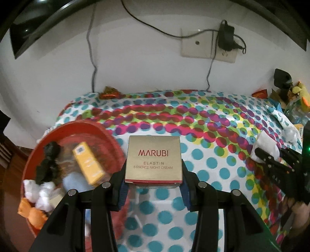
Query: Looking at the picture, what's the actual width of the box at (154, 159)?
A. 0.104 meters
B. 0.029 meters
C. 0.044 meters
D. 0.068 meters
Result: C.
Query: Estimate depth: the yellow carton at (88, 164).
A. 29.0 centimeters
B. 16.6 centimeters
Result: B.
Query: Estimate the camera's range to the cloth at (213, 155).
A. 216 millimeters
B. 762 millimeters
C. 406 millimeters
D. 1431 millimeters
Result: A.
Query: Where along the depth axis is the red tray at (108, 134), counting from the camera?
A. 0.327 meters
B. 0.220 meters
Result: B.
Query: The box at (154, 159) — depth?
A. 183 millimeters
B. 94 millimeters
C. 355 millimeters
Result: B.
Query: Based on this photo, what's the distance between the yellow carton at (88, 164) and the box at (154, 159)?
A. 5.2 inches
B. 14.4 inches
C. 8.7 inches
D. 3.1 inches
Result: A.
